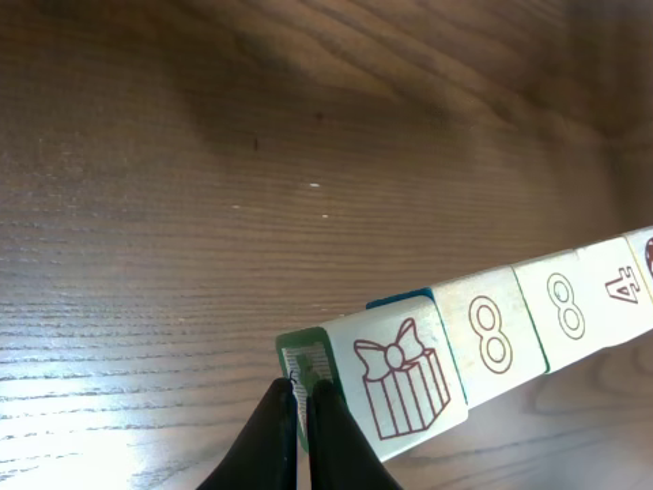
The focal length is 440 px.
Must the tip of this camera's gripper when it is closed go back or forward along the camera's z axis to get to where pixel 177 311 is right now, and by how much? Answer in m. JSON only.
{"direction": "forward", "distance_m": 0.105}

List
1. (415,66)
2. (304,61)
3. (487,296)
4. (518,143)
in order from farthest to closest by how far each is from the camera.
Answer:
1. (518,143)
2. (415,66)
3. (304,61)
4. (487,296)

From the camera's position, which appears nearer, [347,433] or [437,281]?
[347,433]

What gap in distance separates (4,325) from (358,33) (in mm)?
211

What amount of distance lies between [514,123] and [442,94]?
72 mm

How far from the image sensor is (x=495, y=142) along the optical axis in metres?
0.301

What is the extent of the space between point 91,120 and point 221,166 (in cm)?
5.6

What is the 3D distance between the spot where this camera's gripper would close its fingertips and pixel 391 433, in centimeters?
2.2

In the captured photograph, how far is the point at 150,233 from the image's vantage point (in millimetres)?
188

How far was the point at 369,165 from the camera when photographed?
0.247 metres

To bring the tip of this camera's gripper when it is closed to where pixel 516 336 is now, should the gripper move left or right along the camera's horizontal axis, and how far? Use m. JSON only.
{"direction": "right", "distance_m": 0.059}

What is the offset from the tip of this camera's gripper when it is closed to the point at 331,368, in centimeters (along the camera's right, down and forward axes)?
(0.7, -0.7, 0.2)

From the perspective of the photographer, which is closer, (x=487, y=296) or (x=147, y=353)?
(x=487, y=296)

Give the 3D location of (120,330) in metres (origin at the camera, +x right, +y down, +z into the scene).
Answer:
(-0.090, 0.037, 0.187)

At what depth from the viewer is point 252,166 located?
8.25 inches

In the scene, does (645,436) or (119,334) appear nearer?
(119,334)

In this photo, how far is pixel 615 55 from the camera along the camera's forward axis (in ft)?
1.195

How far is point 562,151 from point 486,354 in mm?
282

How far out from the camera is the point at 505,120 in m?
0.303

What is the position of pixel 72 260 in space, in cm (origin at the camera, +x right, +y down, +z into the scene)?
(-10.3, 0.6, 17.3)

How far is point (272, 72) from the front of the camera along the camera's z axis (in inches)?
8.20

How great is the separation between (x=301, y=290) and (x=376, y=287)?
0.168 ft

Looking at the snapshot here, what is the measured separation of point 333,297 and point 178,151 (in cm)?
11.4

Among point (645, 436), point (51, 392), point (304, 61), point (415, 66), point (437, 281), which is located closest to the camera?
point (51, 392)

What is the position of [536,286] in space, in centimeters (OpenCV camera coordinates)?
(6.4, 1.3, 13.8)

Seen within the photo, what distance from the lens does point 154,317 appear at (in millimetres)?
194

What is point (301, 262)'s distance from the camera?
0.761 feet
